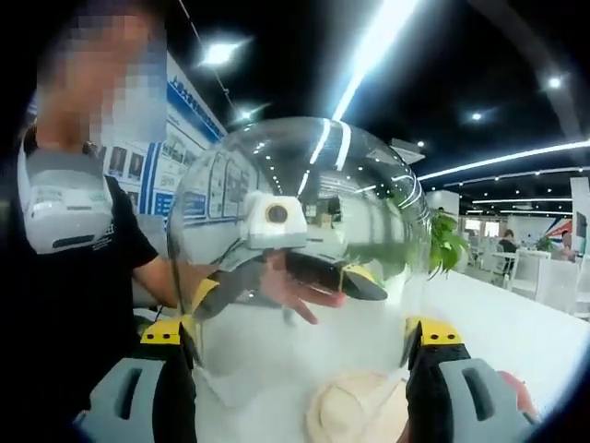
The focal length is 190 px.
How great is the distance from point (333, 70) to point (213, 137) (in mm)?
2107

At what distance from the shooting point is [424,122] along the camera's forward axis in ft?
7.839

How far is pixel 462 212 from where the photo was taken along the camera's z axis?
14.692ft

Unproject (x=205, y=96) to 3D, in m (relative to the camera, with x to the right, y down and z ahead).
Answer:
(-1.379, -1.847, 2.043)

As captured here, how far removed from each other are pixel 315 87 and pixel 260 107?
1.112 metres

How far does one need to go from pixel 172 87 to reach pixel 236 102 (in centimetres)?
154.4

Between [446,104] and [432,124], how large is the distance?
1.858ft

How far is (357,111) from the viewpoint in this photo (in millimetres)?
2681

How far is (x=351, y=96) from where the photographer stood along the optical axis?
2.091m

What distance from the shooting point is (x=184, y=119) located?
177.0 centimetres

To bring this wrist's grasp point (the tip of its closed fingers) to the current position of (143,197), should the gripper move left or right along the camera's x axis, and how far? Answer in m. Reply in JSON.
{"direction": "left", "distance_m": 1.465}

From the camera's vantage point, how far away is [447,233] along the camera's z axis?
14.11 inches

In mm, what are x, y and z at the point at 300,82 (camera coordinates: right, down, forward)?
(-43, -2004, 2167)

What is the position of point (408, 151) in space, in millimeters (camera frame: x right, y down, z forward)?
(2017, -1451, 3154)

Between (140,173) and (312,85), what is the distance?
2.371 metres

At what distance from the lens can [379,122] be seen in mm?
2820

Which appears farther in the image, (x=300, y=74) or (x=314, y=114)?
(x=314, y=114)

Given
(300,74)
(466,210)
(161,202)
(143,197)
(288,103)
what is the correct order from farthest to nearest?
(466,210) > (288,103) > (300,74) > (161,202) > (143,197)

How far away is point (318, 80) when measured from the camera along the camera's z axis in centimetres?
208.1

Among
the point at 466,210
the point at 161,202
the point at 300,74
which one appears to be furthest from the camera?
the point at 466,210

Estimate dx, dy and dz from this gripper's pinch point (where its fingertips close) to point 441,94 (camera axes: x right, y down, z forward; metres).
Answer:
(1.830, -1.834, 1.532)

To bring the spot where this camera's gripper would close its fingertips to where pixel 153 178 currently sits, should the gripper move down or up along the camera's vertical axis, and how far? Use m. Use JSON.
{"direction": "up", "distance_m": 0.532}

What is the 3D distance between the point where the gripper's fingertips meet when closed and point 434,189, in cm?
590.2

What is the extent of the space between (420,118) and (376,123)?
80.5 centimetres

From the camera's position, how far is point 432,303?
0.492 m

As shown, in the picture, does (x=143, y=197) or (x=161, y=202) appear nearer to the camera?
(x=143, y=197)

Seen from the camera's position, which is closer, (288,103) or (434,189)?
(288,103)
